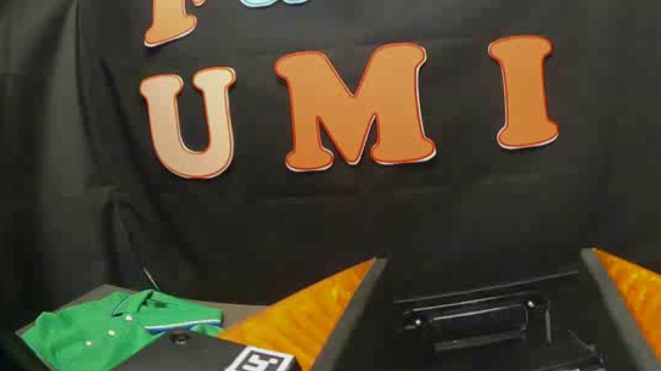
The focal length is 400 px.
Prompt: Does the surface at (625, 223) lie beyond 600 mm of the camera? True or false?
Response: True

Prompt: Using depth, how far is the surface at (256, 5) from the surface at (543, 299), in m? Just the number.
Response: 1.034

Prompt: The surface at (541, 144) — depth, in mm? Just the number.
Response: 892

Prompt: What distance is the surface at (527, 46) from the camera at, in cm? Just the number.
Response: 85.6

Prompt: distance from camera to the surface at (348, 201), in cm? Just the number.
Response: 102.7

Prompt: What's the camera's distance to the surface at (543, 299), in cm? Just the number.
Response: 49.1

